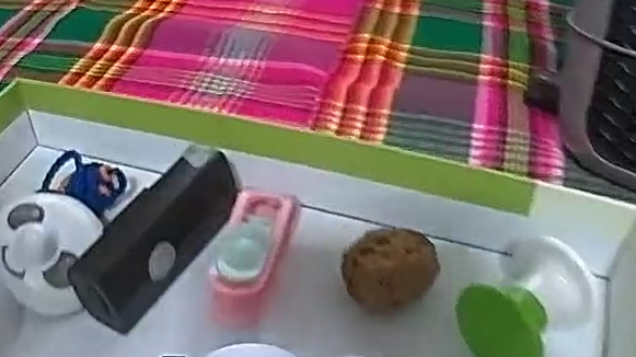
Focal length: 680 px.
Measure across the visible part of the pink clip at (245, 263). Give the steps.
Real size ≈ 4.4 cm
Opposite edges: (223, 322), (271, 194)
Apparent size = √((271 - 223)² + (322 - 194)²) = 137 px
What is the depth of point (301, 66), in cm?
30.9
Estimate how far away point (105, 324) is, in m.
0.211
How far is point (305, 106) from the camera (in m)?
0.287
